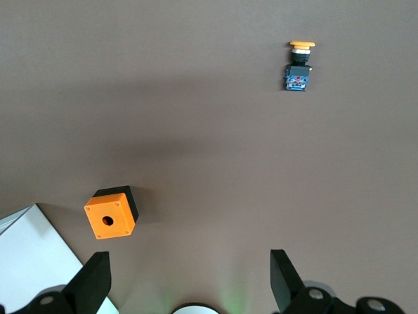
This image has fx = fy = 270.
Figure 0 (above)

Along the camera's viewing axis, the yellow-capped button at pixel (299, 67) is 43.9 cm out.
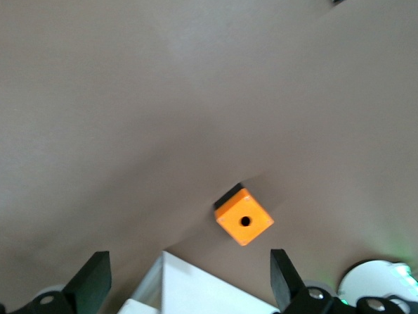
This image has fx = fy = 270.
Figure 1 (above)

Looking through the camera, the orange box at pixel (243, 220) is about 50.3 cm away.
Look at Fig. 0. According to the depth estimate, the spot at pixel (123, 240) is 60.8 cm from the camera.
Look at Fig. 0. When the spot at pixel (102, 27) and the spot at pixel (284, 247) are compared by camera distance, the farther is the spot at pixel (284, 247).
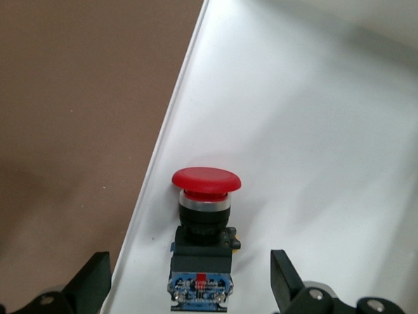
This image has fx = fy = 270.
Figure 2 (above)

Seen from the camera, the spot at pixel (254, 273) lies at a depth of 19.4 cm.
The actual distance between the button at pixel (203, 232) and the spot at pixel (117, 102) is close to 21.5 cm.
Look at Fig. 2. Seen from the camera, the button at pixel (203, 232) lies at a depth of 15.2 cm.
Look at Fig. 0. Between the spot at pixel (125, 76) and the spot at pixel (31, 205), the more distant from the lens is the spot at pixel (31, 205).
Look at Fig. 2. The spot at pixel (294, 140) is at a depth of 18.2 cm.
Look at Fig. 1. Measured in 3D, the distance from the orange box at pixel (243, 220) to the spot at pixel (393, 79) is 38.6 cm.
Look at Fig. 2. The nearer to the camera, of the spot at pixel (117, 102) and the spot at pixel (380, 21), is the spot at pixel (380, 21).
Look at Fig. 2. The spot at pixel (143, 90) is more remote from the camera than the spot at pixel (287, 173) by 12.5 cm.
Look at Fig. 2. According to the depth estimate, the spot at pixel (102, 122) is 31.3 cm from the camera.
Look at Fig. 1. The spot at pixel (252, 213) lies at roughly 48.6 cm from the camera.
